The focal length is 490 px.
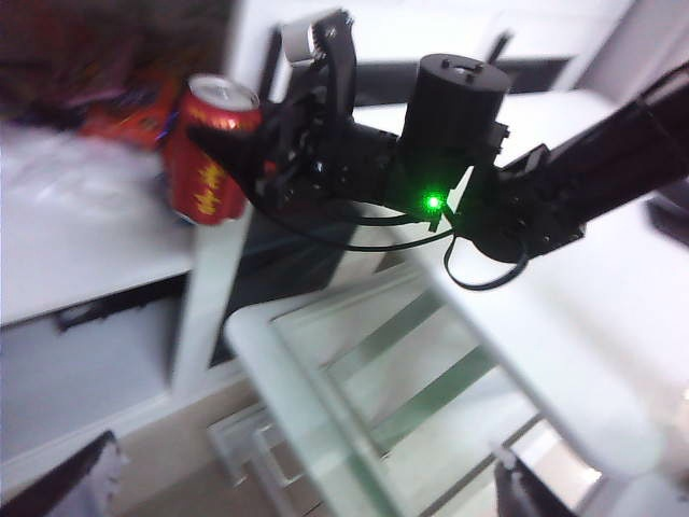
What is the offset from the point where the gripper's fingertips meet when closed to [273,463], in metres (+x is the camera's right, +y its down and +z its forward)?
(-0.157, 0.387, 0.927)

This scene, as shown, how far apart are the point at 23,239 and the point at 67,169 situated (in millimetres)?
135

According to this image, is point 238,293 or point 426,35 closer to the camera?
point 426,35

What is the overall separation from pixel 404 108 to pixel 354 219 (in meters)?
0.298

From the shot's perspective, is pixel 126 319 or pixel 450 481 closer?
pixel 450 481

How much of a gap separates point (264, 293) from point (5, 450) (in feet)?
1.667

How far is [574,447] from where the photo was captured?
1.227 ft

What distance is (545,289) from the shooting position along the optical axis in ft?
1.568

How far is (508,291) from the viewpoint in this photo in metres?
0.458

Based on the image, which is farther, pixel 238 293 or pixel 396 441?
pixel 238 293

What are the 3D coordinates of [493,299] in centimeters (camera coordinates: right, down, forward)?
(12.7, 3.6, 44.3)

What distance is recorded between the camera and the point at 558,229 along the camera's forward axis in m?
0.328

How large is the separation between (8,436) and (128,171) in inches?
20.36

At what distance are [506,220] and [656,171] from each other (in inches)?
3.61

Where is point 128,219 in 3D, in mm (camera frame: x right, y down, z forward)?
(-331, -60, 722)

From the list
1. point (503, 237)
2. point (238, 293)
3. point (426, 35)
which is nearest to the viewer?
point (503, 237)

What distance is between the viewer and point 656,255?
1.970ft

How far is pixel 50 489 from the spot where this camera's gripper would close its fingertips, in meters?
0.043

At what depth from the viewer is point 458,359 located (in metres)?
0.876

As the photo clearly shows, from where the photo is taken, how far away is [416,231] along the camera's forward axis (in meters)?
0.469

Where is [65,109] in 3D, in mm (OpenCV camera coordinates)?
(-454, -237, 772)

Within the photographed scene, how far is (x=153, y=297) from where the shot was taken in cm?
109.5

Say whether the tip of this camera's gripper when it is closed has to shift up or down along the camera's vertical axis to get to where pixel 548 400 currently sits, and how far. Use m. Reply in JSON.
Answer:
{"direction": "down", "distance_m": 0.072}

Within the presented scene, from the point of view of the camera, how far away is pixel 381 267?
110.3 centimetres

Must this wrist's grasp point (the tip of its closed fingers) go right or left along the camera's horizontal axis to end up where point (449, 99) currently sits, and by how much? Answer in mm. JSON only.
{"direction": "right", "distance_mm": 68}

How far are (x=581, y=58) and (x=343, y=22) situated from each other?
772 mm

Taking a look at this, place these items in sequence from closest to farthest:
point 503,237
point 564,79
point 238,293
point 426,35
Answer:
1. point 503,237
2. point 426,35
3. point 238,293
4. point 564,79
